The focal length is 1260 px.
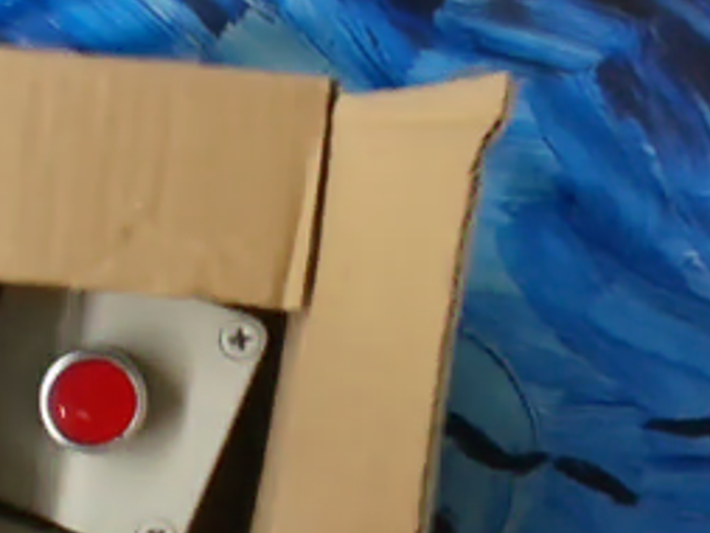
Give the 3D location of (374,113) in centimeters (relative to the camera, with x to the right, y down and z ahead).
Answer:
(0.4, -3.5, 29.0)

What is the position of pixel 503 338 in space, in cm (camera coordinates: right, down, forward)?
(4.9, 2.4, 43.5)

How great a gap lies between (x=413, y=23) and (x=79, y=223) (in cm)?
17.7

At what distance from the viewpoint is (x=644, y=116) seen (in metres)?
0.445

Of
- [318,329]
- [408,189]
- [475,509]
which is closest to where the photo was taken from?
[408,189]

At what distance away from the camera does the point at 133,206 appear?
300 mm

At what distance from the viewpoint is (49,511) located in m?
0.336

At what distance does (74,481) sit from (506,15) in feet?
0.714

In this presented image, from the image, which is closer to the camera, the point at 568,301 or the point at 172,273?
the point at 172,273

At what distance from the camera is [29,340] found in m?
0.337

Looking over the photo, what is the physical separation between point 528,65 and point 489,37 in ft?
0.053

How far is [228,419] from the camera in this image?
1.125 ft

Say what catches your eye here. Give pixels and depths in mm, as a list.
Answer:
- red button (91,402): 329 mm

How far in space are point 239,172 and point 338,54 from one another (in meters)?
0.139

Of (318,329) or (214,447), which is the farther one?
(214,447)

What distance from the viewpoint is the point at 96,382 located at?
0.330m

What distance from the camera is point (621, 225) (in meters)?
0.441

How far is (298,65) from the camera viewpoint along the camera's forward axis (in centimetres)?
42.9
